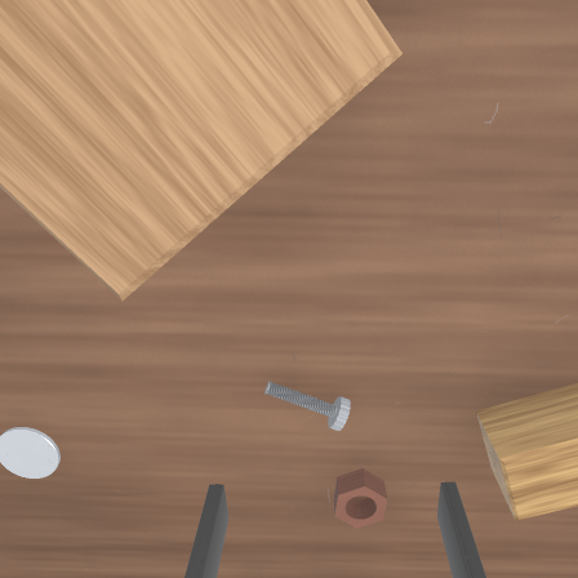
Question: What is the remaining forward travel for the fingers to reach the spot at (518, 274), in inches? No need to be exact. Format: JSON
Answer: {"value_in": 2}

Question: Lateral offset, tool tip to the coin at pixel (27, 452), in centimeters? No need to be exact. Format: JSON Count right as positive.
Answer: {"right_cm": -12}

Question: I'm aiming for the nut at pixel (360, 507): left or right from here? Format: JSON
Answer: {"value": "right"}

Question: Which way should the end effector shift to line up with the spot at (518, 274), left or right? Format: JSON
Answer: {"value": "right"}

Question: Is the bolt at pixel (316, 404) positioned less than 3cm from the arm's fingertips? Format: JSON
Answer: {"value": false}

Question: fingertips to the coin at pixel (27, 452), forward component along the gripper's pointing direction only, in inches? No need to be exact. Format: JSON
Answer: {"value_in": 2}

